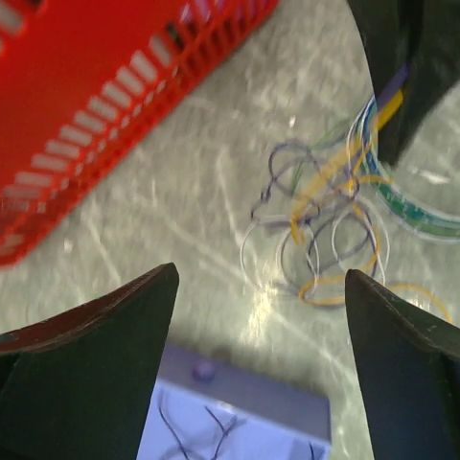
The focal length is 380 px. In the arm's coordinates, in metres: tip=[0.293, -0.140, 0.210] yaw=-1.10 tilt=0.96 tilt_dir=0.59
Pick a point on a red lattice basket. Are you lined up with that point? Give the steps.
Red lattice basket: at (72, 77)
Spot straight below the gripper: (304, 267)
Offset right in the image ≈ -0.134 m
Offset up in the image ≈ 0.119 m
Image right, in the arm's axes = (cos(yaw), sin(yaw)) = (cos(-1.10), sin(-1.10)) = (0.454, -0.891)
Image up, in the arm's axes = (-sin(yaw), cos(yaw)) = (0.891, 0.454)
Move = offset right * image right + offset up * image up = -0.134 * (0.454, -0.891) + 0.119 * (0.891, 0.454) = (0.045, 0.173) m
Target = tip + move = (0.293, -0.140) + (0.045, 0.173) = (0.338, 0.033) m
Length of the move = sqrt(0.045^2 + 0.173^2) = 0.179 m
Lined up (within 0.02 m)? 0.179 >= 0.02, so no
